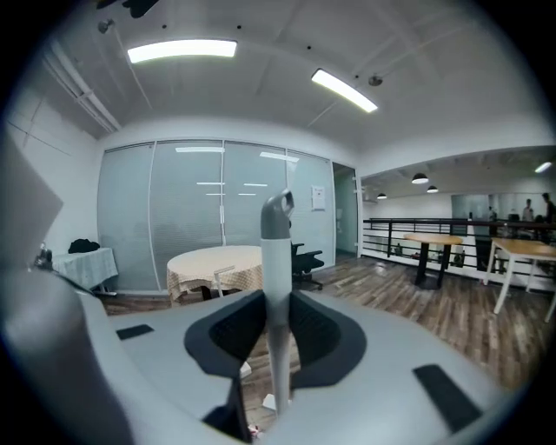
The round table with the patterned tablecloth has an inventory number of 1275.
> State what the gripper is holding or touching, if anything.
The gripper's dark fingers are around an upright white rod-like object with a grey hooked top.
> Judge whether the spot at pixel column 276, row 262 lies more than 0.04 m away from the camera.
yes
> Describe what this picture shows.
A wide-angle view from a gripper shows an upright white and grey object between its dark fingers, in a room with frosted glass panels, cloth-covered tables, a wood-look floor and bright ceiling lights.
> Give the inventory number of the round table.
The round table's inventory number is 1275.
